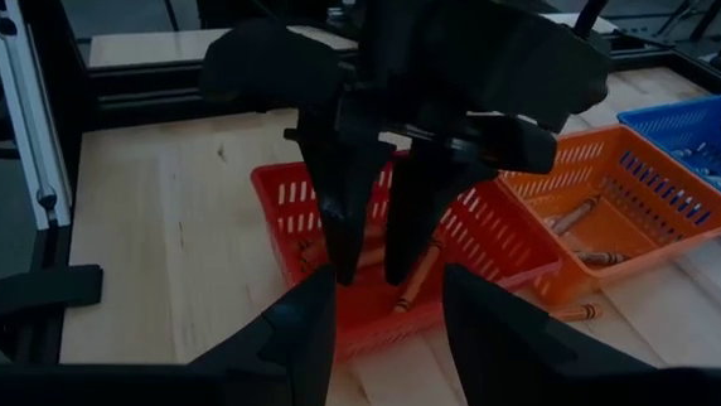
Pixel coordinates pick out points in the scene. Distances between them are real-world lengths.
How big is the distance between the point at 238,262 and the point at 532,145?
7.40 inches

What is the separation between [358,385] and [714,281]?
281 millimetres

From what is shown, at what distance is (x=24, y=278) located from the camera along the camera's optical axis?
228 mm

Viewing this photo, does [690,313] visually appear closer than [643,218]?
Yes

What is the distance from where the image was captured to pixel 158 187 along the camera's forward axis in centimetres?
30.3

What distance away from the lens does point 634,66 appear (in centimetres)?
55.3

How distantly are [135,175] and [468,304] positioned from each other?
0.300 m

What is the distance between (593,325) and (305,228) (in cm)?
19.8

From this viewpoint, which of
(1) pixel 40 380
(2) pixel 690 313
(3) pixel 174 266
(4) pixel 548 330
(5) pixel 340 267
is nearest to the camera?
(1) pixel 40 380

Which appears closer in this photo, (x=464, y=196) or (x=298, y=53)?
(x=298, y=53)

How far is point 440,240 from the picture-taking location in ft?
0.968

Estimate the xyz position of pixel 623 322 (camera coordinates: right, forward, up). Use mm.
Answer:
(173, 271, -79)

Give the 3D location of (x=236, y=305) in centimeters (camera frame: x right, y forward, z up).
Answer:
(-7.5, 24.3, -6.2)

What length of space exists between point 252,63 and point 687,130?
45.1cm

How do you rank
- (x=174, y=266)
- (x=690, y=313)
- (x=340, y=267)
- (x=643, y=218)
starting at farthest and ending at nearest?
(x=643, y=218) > (x=690, y=313) > (x=174, y=266) > (x=340, y=267)

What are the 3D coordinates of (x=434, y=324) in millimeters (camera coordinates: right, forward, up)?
(44, 245, -73)

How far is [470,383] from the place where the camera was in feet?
0.282

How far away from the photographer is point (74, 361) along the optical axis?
20.8 cm

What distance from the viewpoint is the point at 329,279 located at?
0.092m

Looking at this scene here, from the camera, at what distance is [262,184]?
0.242 m

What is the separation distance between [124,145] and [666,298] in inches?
16.89

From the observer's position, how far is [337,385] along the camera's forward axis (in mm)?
218
